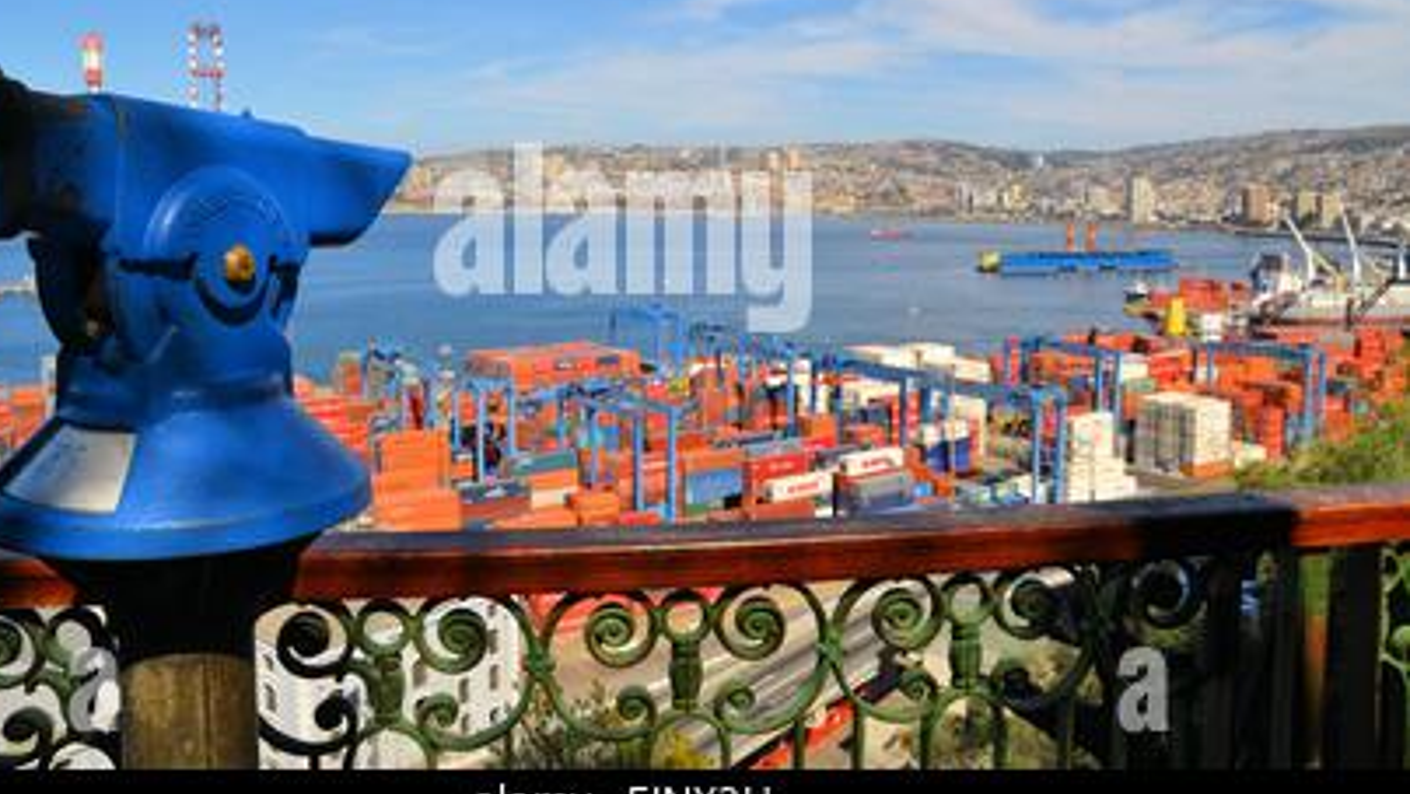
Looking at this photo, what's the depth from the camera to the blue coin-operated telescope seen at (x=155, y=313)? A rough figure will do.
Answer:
165 cm
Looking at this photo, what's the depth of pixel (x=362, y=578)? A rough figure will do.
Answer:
175 cm
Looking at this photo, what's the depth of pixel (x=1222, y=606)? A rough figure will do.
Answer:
179 cm
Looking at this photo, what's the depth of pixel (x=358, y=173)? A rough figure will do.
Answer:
168 cm
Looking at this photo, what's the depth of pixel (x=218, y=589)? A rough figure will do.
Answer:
167 cm
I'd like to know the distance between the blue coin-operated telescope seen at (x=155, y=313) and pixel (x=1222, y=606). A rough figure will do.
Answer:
129 cm
